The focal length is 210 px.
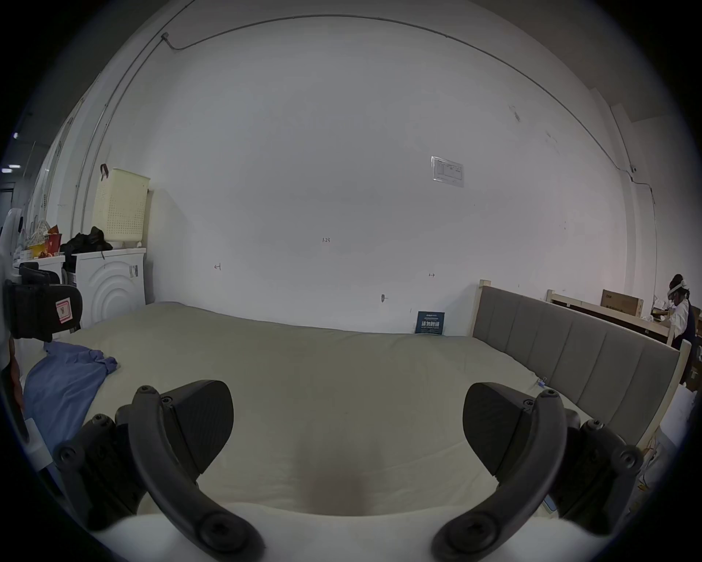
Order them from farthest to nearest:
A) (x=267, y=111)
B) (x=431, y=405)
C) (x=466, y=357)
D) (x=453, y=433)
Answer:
(x=267, y=111), (x=466, y=357), (x=431, y=405), (x=453, y=433)

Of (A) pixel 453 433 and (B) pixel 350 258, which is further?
(B) pixel 350 258

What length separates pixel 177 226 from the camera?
101.7 centimetres

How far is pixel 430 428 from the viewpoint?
1.341 ft

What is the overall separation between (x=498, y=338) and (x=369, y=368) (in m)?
0.685

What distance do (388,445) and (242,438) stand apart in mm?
317

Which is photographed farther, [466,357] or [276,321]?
[276,321]

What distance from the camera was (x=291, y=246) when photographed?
3.524 feet

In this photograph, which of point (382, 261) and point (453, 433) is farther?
point (382, 261)

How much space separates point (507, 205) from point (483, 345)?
94.9cm

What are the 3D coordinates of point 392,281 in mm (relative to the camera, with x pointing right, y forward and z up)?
(228, 1124, 0)

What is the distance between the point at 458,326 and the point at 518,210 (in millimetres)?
942

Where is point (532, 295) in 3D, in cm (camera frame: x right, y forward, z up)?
(139.1, 119.3, -11.0)

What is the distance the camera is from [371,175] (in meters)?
1.046

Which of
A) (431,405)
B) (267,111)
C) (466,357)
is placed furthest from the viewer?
(267,111)

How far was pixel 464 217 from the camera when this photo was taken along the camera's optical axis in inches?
43.21

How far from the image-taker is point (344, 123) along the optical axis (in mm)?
994

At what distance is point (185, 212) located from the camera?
3.316ft

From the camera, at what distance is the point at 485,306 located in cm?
101.6

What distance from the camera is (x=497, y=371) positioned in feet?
2.089

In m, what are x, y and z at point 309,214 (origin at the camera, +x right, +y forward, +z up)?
(-0.223, 1.058, 0.358)

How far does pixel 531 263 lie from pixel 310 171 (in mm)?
1630

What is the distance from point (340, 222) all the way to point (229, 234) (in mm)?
642
